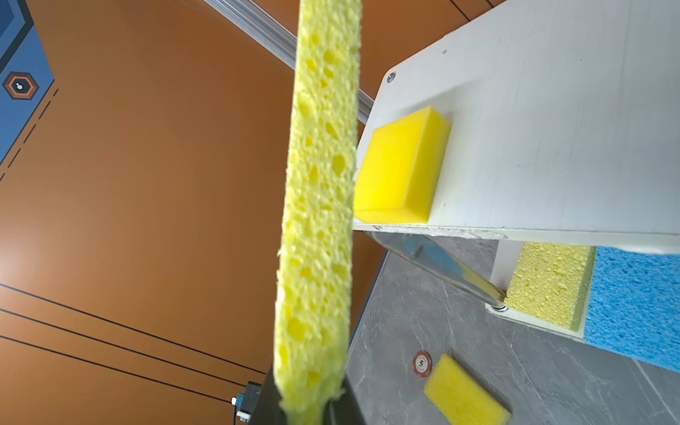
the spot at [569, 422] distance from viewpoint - 0.434 m
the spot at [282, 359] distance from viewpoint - 0.071 m
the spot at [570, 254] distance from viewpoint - 0.425 m
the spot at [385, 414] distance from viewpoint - 0.635 m
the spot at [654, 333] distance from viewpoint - 0.348 m
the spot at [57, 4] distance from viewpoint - 0.477 m
